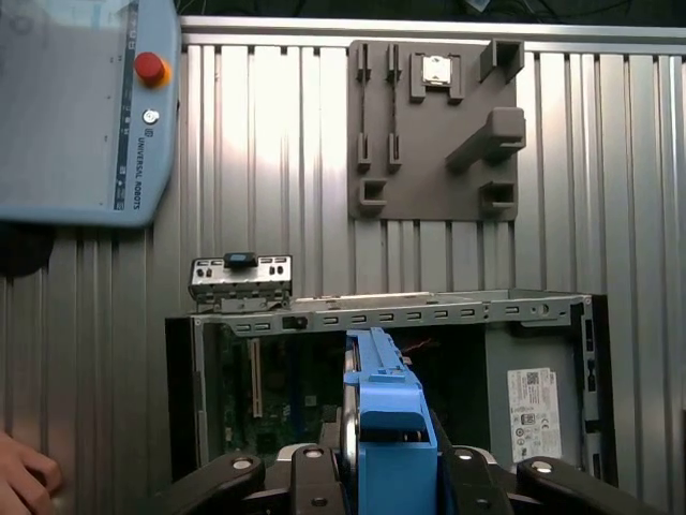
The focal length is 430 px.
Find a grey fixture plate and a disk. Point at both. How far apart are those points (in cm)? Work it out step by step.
Grey fixture plate: at (434, 129), depth ≈ 51.2 cm
Disk: at (386, 420), depth ≈ 11.4 cm
Difference in the image plane ≈ 22.7 cm
Depth difference = 51.2 - 11.4 = 39.8 cm
Total distance = sqrt(difference in the image plane^2 + depth difference^2) = sqrt(22.7^2 + 39.8^2) = 45.8 cm
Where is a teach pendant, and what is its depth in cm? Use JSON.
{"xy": [75, 107], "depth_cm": 46.7}
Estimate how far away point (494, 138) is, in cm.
38.5
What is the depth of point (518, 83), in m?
0.529
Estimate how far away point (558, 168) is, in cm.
52.8
